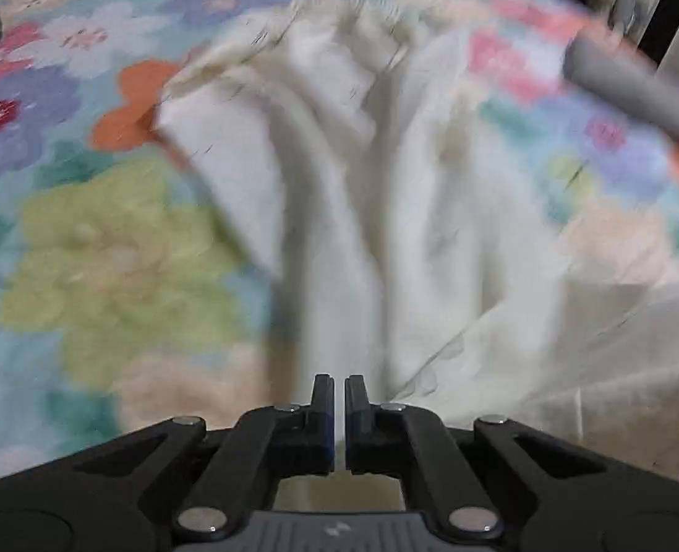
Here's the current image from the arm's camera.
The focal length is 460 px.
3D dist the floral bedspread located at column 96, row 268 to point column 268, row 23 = 10.7 inches
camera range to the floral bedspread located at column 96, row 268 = 8.7 inches
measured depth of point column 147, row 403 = 7.3 inches
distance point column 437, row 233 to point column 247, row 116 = 6.0 inches
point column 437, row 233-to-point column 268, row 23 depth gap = 4.0 inches
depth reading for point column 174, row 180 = 10.3 inches
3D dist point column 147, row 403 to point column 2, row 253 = 5.1 inches
